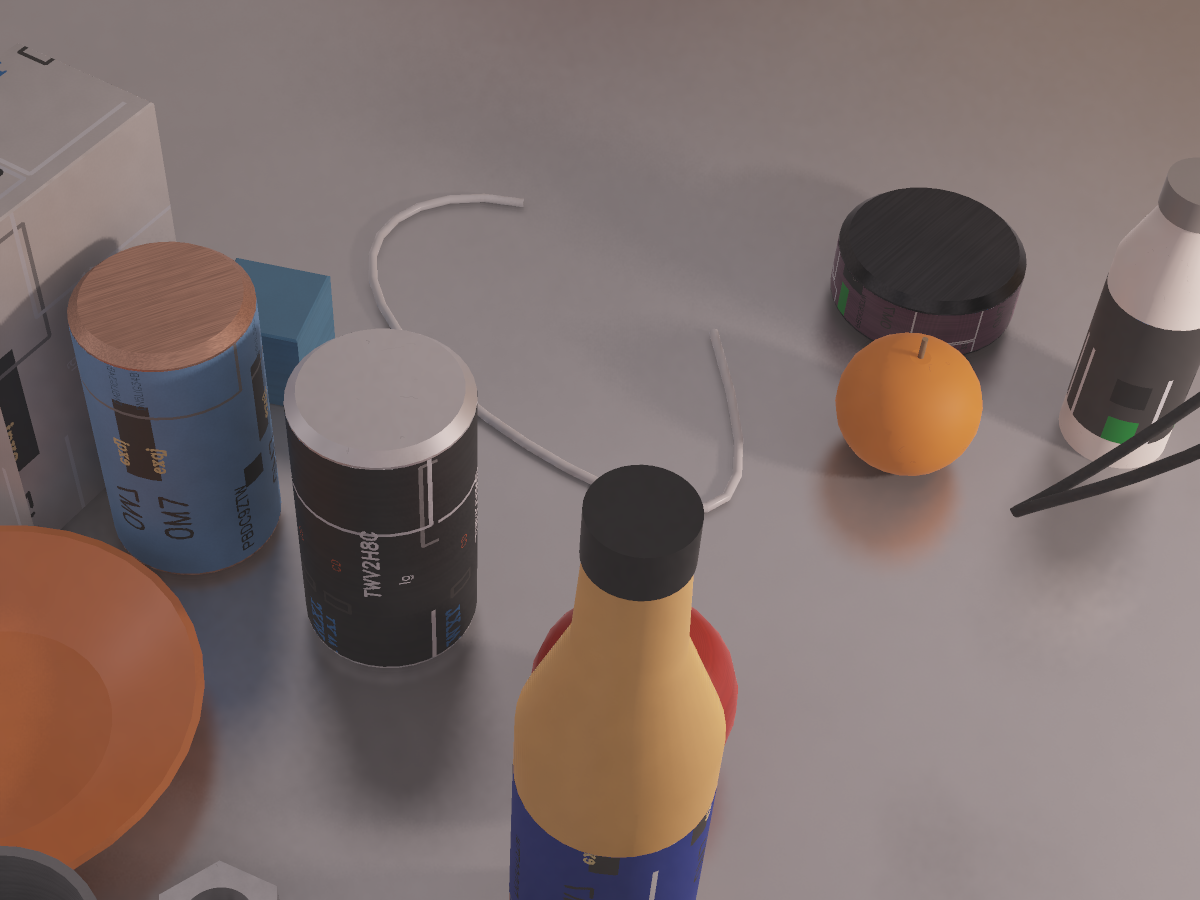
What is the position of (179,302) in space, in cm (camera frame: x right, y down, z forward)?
(-14.9, -5.2, 64.0)

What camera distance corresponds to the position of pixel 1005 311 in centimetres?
80.7

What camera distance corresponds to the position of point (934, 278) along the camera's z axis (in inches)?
31.46

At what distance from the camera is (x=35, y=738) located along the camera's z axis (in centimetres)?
65.4

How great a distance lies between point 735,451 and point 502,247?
16.4 centimetres

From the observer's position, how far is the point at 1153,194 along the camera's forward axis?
0.902m

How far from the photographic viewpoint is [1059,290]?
850 millimetres

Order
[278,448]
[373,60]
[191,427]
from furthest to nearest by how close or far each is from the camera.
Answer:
[373,60], [278,448], [191,427]

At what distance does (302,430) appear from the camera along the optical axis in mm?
605

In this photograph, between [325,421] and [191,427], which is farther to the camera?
[191,427]

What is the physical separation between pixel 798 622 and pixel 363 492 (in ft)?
0.645

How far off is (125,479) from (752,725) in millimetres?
251

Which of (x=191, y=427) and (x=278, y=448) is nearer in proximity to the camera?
(x=191, y=427)

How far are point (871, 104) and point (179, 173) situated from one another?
35.3 centimetres

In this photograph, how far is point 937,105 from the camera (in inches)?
37.09

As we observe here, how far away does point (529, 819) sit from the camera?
1.702ft

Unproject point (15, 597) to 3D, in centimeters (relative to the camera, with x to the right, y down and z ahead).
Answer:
(-22.2, 5.6, 68.8)

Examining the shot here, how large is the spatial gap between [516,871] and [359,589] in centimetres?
13.7

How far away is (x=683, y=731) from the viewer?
1.596ft

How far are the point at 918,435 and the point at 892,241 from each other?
0.402ft

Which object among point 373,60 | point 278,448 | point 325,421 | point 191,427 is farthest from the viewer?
point 373,60

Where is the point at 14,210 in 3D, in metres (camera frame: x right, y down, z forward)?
(-0.200, -0.082, 0.617)

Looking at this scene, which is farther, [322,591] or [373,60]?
[373,60]
